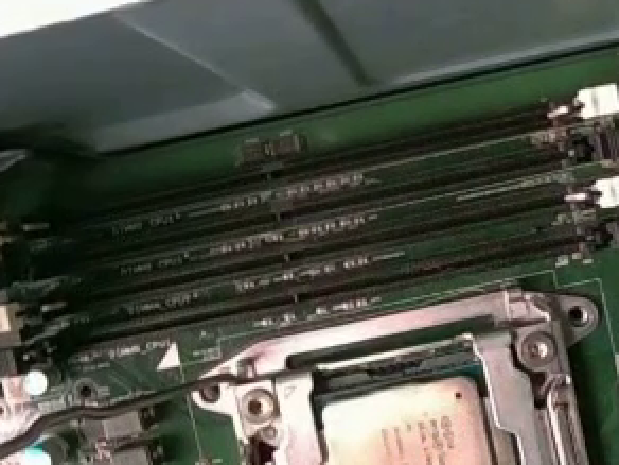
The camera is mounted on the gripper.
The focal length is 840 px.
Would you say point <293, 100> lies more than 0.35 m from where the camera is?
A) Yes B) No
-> B
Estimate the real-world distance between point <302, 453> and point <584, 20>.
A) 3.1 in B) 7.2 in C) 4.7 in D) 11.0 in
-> C
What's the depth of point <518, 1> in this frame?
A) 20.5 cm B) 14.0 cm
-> B
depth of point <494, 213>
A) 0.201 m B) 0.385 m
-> A
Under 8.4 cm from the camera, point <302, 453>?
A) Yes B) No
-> B
